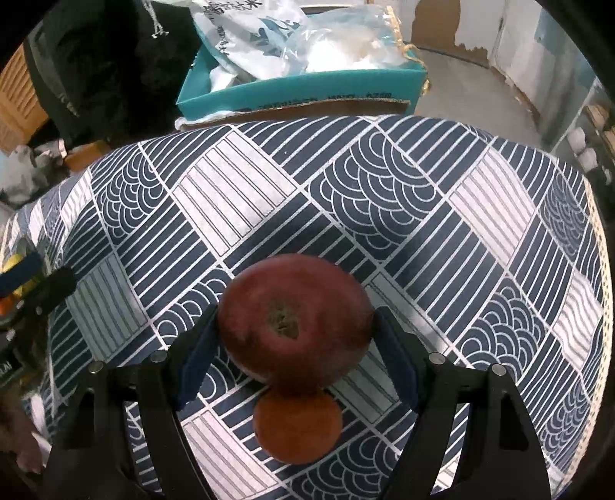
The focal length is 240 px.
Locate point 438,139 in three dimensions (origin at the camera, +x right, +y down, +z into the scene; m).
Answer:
(0.108, -0.084, 0.144)

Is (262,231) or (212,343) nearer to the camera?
(212,343)

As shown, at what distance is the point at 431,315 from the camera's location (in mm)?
128

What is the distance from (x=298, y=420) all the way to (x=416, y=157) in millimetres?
176

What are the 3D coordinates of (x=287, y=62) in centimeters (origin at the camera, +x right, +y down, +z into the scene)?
(-1.5, -27.6, 27.1)

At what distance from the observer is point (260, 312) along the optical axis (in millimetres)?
88

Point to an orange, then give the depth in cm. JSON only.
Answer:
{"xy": [298, 425], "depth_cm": 8.5}

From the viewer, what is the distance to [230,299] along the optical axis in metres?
0.10

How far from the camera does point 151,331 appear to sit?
0.466 feet

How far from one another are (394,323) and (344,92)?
288 mm

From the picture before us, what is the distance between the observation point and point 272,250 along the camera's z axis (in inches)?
6.04

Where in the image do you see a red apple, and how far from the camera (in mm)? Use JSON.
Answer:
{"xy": [293, 319], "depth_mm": 84}

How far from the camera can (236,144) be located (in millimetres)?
159

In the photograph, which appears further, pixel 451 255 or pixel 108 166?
pixel 108 166

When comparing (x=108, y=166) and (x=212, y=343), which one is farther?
(x=108, y=166)

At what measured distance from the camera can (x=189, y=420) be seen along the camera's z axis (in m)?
0.12

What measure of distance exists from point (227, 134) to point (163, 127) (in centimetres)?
59.8

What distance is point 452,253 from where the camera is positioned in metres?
0.14

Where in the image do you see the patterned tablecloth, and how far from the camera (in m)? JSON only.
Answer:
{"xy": [384, 192], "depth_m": 0.150}

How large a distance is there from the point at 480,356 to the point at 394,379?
9.3cm
